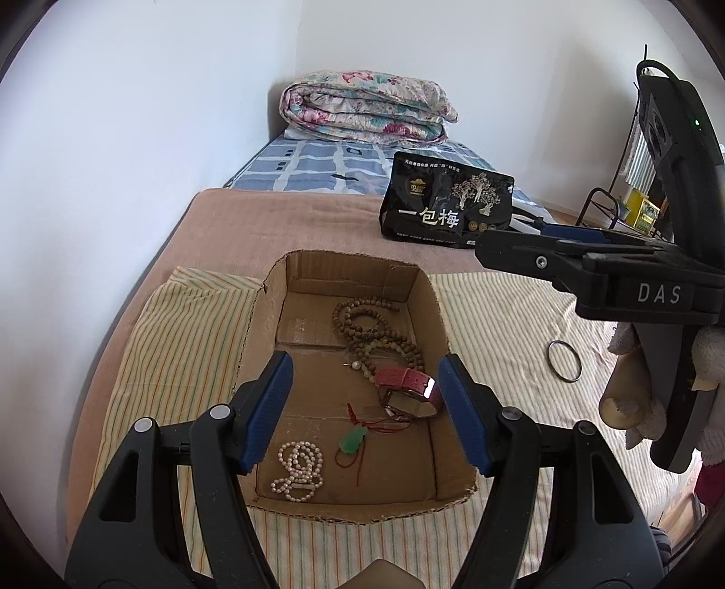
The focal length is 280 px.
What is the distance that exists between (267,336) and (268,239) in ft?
0.728

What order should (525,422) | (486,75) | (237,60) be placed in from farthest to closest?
(486,75), (237,60), (525,422)

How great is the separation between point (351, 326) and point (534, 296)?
0.314 m

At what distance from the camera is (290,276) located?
32.6cm

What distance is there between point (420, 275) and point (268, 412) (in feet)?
0.858

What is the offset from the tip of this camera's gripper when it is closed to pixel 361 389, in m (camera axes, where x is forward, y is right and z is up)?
(0.127, -0.001, -0.066)

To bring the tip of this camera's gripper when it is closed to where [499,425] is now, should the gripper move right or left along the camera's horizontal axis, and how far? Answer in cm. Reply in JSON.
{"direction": "right", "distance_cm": 4.1}

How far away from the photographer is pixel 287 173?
27.91 inches

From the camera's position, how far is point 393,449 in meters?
0.215

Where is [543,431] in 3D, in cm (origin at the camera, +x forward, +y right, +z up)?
(6.6, 5.7, -4.6)

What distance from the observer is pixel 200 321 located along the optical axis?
28.5 cm

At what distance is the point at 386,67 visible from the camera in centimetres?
119.4

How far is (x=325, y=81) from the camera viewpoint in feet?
2.798

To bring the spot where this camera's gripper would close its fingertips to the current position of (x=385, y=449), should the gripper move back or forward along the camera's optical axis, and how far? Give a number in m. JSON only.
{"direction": "forward", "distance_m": 0.084}

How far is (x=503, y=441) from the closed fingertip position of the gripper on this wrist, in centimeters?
7.8

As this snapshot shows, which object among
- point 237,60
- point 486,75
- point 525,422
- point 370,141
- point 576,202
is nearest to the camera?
point 525,422

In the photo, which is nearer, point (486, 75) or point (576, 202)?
point (486, 75)

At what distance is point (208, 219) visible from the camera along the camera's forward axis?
450 millimetres

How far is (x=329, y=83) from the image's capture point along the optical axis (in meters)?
0.856

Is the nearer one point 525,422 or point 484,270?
point 525,422

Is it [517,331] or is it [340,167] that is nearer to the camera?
[517,331]

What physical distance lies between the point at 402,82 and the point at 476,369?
3.596 ft

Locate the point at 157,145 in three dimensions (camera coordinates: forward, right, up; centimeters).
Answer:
(32.2, -33.7, 23.0)

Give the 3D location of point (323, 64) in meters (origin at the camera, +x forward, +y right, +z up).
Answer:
(1.160, -0.217, 1.206)

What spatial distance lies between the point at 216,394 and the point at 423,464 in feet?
0.664

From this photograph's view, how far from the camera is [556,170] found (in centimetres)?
160.1

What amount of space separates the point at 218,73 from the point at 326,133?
2.013 feet
